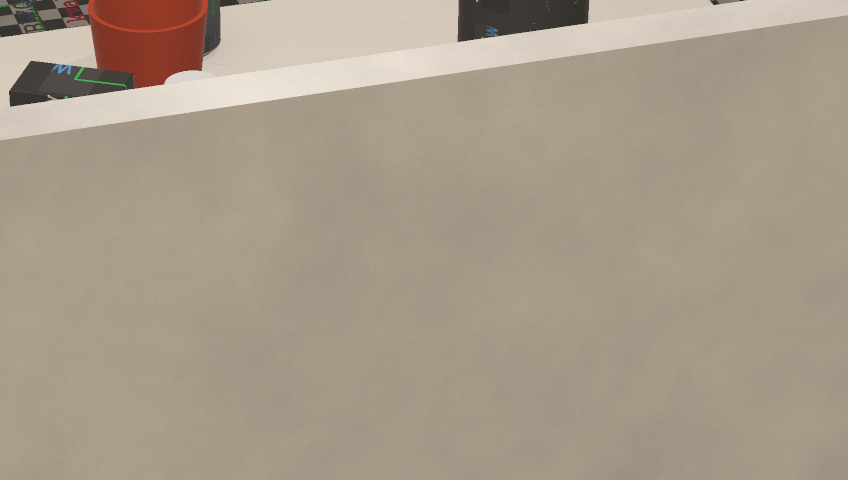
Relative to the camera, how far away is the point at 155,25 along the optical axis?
69.26 inches

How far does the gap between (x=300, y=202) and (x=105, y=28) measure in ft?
2.57

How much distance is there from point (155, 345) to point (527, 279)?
129mm

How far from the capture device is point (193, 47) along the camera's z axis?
1.71m

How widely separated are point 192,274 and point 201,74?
647 mm

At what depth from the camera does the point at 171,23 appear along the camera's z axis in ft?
5.76

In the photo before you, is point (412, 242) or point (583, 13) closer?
point (412, 242)

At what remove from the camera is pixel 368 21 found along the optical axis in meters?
1.93

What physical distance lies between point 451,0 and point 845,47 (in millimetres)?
996

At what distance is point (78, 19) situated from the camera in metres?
3.78

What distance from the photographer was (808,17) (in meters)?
0.97

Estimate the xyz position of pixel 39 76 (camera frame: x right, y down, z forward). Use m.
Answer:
(-0.218, -0.093, 1.657)

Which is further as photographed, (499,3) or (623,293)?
(499,3)

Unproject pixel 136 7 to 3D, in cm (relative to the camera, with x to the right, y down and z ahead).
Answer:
(-17.2, -13.9, 175.3)

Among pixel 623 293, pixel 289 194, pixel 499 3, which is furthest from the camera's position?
pixel 499 3

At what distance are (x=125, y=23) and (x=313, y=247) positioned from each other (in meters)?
0.83

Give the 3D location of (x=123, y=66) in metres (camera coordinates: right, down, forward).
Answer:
(-0.175, -0.101, 1.707)

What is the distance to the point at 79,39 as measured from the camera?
6.245 feet

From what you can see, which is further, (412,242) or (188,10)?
(188,10)

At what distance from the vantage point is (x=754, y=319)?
1.02 metres

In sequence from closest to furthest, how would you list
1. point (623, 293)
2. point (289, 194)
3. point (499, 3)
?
point (289, 194)
point (623, 293)
point (499, 3)

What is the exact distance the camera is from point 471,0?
5.521 feet

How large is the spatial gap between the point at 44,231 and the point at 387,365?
0.14 meters
